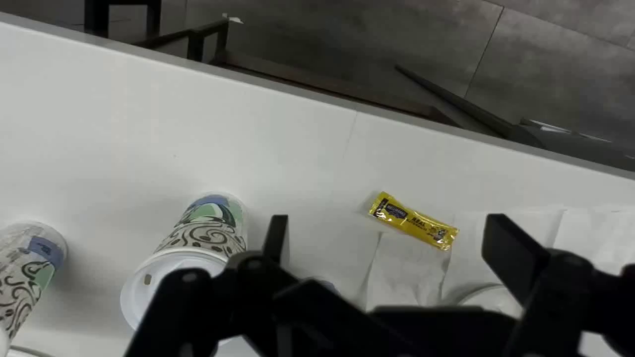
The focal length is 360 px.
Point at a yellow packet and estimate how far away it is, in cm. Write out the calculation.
Location: (414, 221)
Edges: (405, 233), (417, 211)
Span in the image = √((417 - 405)² + (233 - 211)²) = 25 px
Physical span ≈ 2.7 cm
Depth = focal length × physical span / span in the image = 360 × 2.7 / 25 = 38.9 cm
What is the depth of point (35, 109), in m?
0.317
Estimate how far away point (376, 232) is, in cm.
39.6
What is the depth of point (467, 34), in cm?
123.4
